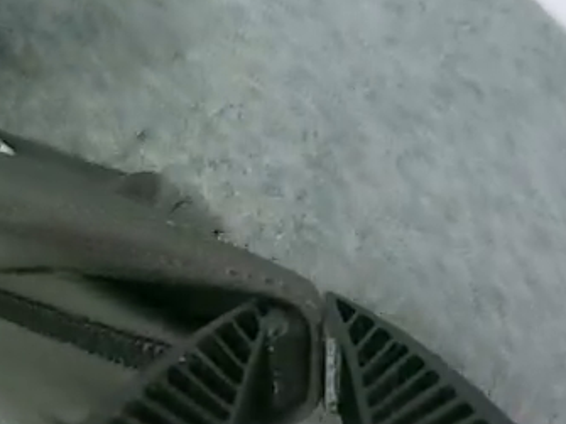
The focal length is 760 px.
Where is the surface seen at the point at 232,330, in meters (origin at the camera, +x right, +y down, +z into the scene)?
(-0.008, 0.019, 0.123)

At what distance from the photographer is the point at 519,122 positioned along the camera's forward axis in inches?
17.34

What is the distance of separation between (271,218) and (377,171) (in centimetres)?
6.7

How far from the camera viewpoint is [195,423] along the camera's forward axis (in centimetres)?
10.3

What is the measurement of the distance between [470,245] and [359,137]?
8.4 cm

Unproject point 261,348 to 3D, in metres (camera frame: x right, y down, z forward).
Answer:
(-0.003, 0.021, 0.120)

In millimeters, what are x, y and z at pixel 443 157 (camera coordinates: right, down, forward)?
(89, -30, 414)

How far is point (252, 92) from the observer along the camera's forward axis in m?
0.385

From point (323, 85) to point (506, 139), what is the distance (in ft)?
0.381

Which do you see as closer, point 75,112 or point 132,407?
point 132,407

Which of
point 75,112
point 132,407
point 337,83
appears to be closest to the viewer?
point 132,407

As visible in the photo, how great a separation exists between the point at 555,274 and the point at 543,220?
0.032 m

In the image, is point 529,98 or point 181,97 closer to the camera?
point 181,97

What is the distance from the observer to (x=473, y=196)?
0.413 metres

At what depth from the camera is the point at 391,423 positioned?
0.332 feet

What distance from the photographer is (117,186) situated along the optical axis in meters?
0.341

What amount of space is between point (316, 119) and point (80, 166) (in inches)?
4.71

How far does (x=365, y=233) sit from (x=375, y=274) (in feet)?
0.069

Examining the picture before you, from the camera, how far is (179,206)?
1.165 feet

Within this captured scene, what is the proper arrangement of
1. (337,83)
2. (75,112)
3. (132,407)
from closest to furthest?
(132,407) → (75,112) → (337,83)

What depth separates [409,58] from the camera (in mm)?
427

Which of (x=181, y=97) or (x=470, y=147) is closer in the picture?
(x=181, y=97)

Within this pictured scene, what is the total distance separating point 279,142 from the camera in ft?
1.251
